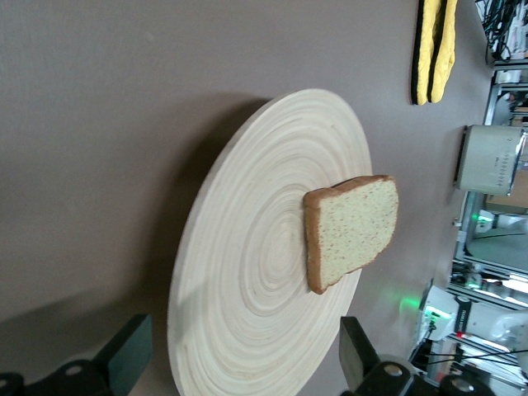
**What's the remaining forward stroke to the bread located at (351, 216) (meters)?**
0.186

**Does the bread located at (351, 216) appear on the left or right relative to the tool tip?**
right

